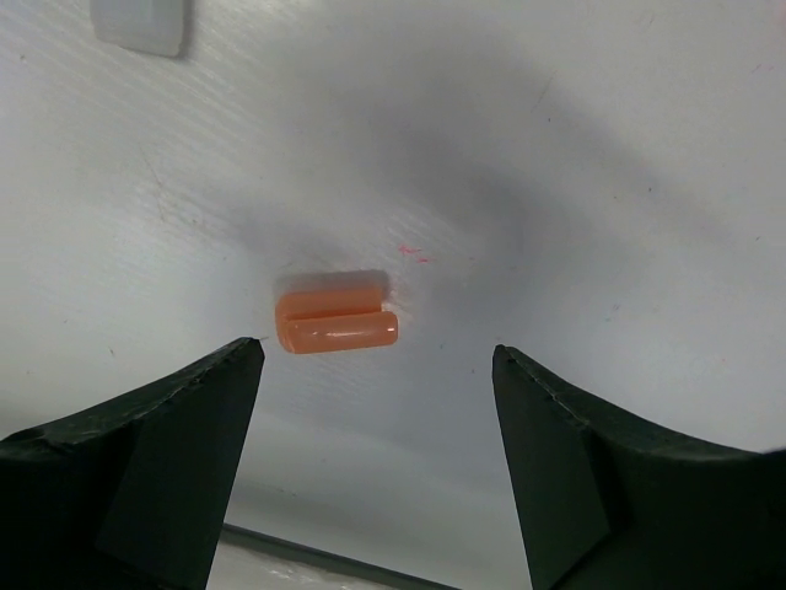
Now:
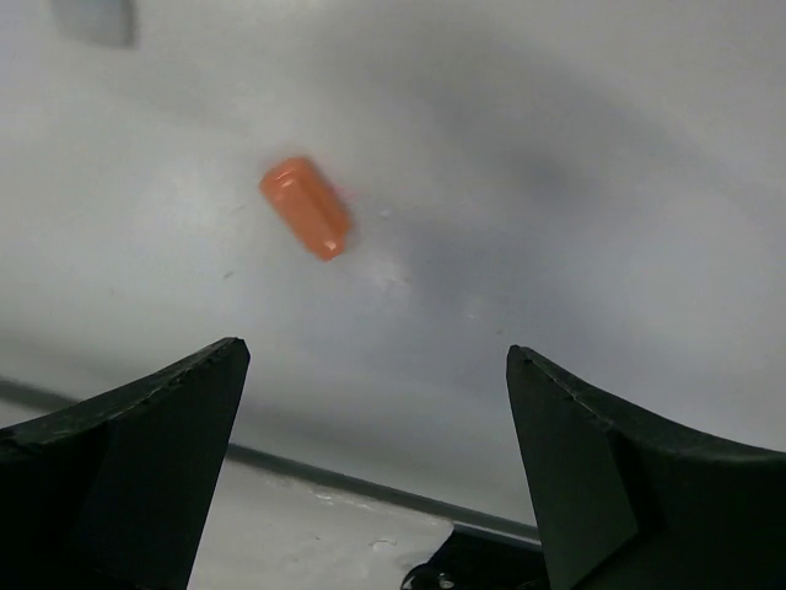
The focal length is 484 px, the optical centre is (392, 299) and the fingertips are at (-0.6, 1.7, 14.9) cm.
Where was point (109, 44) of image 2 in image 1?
[161, 55]
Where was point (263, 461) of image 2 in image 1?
[270, 546]
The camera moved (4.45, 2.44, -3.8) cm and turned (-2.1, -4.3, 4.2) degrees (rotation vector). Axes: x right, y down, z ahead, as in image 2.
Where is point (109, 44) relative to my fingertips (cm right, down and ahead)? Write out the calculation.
Same point in image 1: (161, 55)
Lens distortion: small
With the camera's turn undone = (161, 55) rotated by (2.1, 4.3, -4.2) degrees = (183, 57)
Parallax in x = 183 - 109 = 74 px
Pixels from centre = 183 - 392 = -209 px
Depth = (focal length * move right - pixels from centre * move ahead) / parallax = (484 * 4.45 - (-209) * (-3.8)) / 74 = (2153.8 - 794.2) / 74 = 1359.6 / 74 = 18.4 cm
Right of the camera ≈ -10.9 cm
Down from the camera ≈ -9.8 cm
From the fingertips = (right, down, depth) - fingertips = (-10.9, -9.8, 18.4) - (-0.6, 1.7, 14.9) = (-10.3, -11.5, 3.5) cm
Between the fingers? no
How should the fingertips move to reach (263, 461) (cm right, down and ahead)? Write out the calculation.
Same point in image 1: (270, 546)
Lens distortion: small
With the camera's turn undone = (270, 546) rotated by (2.1, 4.3, -4.2) degrees = (327, 527)
Parallax in y = 527 - 461 = 66 px
Pixels from centre = 527 - 299 = 228 px
Depth = (focal length * move down - pixels from centre * move ahead) / parallax = (484 * 2.44 - 228 * (-3.8)) / 66 = (1180.96 - (-866.4)) / 66 = 2047.36 / 66 = 31.0 cm
Right of the camera = (x - centre x) * depth / focal length = (263 - 392) * 31.0 / 484 = -8.3 cm
Down from the camera = (y - centre y) * depth / focal length = (461 - 299) * 31.0 / 484 = 10.4 cm
From the fingertips = (right, down, depth) - fingertips = (-8.3, 10.4, 31.0) - (-0.6, 1.7, 14.9) = (-7.7, 8.7, 16.1) cm
Between the fingers? no
